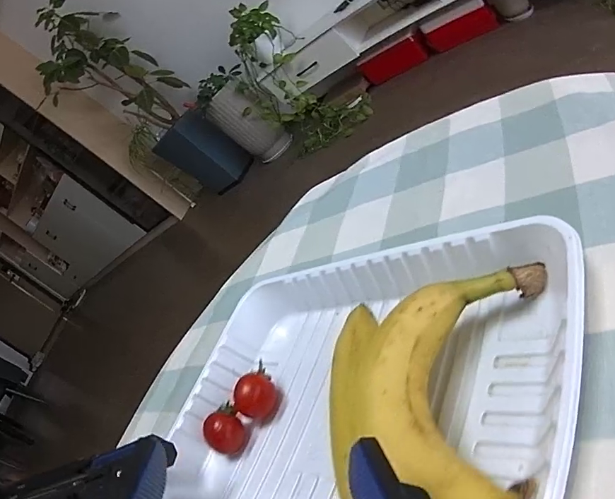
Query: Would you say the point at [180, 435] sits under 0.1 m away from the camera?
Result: no
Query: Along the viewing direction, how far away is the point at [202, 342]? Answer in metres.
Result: roughly 0.4 m
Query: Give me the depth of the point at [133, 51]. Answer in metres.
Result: roughly 2.3 m
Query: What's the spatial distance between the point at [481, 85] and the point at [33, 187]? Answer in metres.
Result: roughly 3.6 m
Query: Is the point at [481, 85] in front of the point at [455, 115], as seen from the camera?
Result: no
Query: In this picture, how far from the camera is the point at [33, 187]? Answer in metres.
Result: roughly 3.4 m
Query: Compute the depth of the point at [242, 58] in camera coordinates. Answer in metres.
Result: roughly 2.0 m
